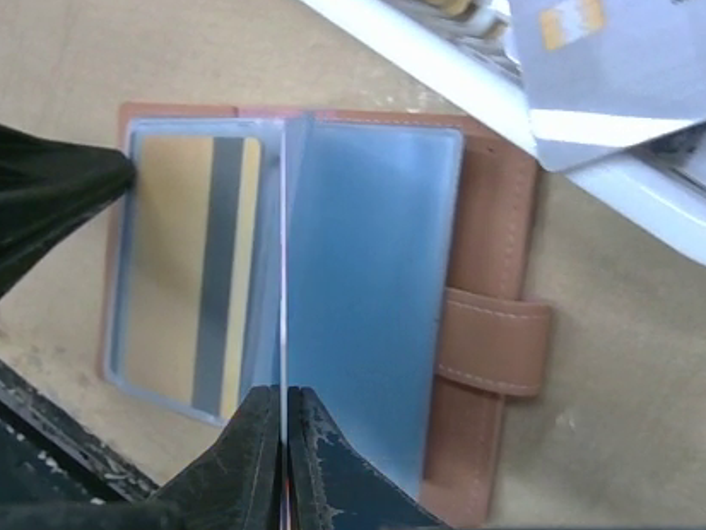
Depth to the surface at (390, 493), please. In millimeters, please. Return JSON.
=> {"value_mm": 89}
Give an estimate of the distance between the surface at (96, 28) and the surface at (390, 493). In millimeters, please. Return JSON.
=> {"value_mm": 246}
Identify whichever of the surface at (52, 482) and the surface at (349, 365) lies farther from the camera. Return JSON.
=> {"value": "surface at (52, 482)"}
Depth reading at the surface at (7, 382) (millimeters)? Return JSON.
=> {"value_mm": 329}
